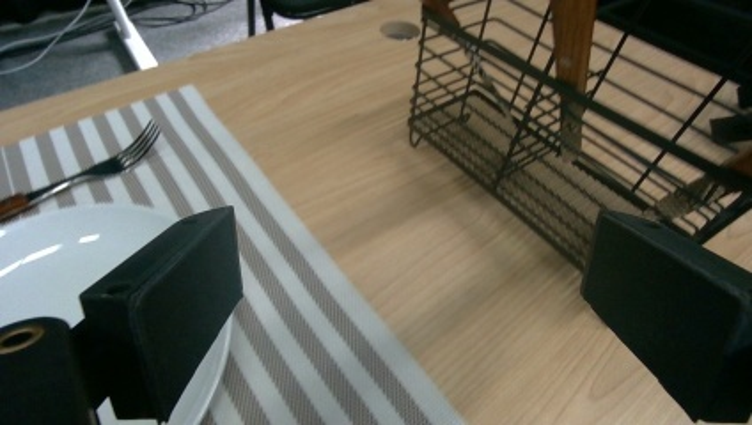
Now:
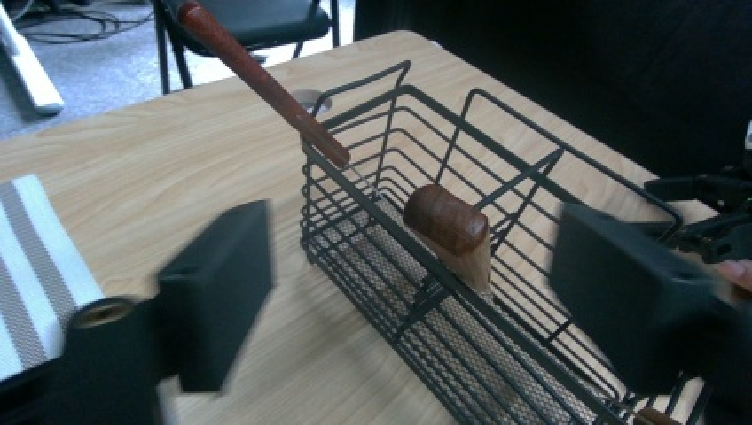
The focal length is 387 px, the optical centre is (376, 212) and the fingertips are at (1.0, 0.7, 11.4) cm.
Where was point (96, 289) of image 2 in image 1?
[249, 159]
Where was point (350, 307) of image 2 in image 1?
[451, 177]
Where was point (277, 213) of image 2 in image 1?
[383, 111]
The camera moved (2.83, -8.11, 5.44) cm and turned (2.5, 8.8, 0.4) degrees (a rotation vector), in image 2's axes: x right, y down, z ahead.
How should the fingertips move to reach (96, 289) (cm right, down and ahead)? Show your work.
Same point in image 1: (249, 159)
Lens distortion: small
Corrected for the turn = (249, 159) rotated by (-2.5, -8.8, -0.4) degrees = (180, 174)
Shift in y = 174 - 289 = -115 px
Pixels from centre = 174 - 212 = -38 px
Depth = (focal length · move down - pixels from centre · move ahead) / shift = (387 · (-8.11) - (-38) · 5.44) / (-115) = (-3138.57 - (-206.72)) / (-115) = -2931.85 / (-115) = 25.5 cm
Right of the camera ≈ -18.7 cm
Down from the camera ≈ 5.1 cm
From the fingertips = (right, down, depth) - fingertips = (-18.7, 5.1, 25.5) - (1.0, 0.7, 11.4) = (-19.7, 4.4, 14.1) cm
Is that point where the fingertips would close? no
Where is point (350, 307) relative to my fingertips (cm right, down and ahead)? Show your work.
Same point in image 1: (451, 177)
Lens distortion: small
Corrected for the turn = (451, 177) rotated by (-2.5, -8.8, -0.4) degrees = (390, 194)
Shift in y = 194 - 307 = -113 px
Pixels from centre = 194 - 212 = -18 px
Depth = (focal length · move down - pixels from centre · move ahead) / shift = (387 · (-8.11) - (-18) · 5.44) / (-113) = (-3138.57 - (-97.92)) / (-113) = -3040.65 / (-113) = 26.9 cm
Right of the camera = (x - centre x) · depth / focal length = (350 - 376) · 26.9 / 387 = -1.8 cm
Down from the camera = (y - centre y) · depth / focal length = (307 - 212) · 26.9 / 387 = 6.6 cm
From the fingertips = (right, down, depth) - fingertips = (-1.8, 6.6, 26.9) - (1.0, 0.7, 11.4) = (-2.8, 5.9, 15.5) cm
Is that point where the fingertips would close? no
